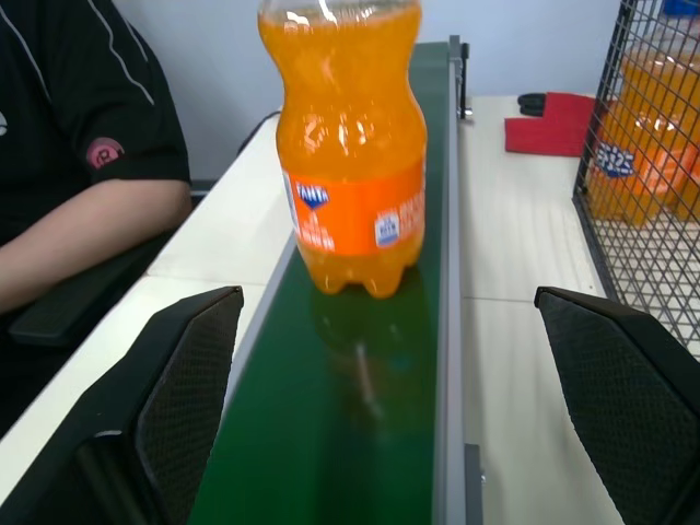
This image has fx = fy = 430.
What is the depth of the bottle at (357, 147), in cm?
17.7
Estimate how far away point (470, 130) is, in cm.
48.6
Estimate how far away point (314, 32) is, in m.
0.144
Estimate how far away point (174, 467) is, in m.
0.063
